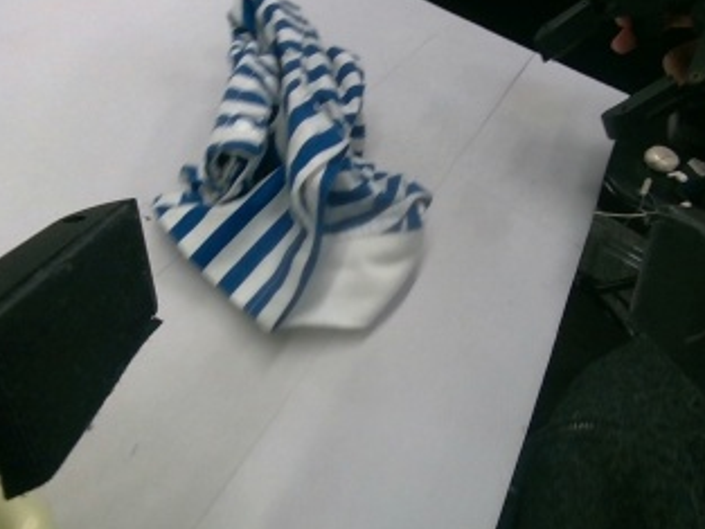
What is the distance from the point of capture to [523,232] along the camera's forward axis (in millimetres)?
337

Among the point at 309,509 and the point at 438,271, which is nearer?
the point at 309,509

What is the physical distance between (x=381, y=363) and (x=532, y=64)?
1.290 feet

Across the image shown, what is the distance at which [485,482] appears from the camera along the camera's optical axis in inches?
8.85

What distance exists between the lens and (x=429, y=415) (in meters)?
0.239

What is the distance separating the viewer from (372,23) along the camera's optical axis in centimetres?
47.3

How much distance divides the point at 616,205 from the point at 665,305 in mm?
343

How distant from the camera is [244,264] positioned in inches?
9.60

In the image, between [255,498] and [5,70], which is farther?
[5,70]

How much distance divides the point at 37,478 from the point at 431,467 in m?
0.190

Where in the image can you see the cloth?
(287,205)

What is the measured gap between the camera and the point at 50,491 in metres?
0.186

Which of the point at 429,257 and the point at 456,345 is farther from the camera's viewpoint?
the point at 429,257

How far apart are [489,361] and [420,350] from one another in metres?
0.040

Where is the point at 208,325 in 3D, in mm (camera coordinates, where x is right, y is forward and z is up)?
(-71, 243, -30)

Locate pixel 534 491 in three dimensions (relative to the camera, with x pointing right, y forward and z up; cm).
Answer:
(8.5, 22.5, -10.6)

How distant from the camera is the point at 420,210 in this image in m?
0.262

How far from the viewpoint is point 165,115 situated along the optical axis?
0.329 m
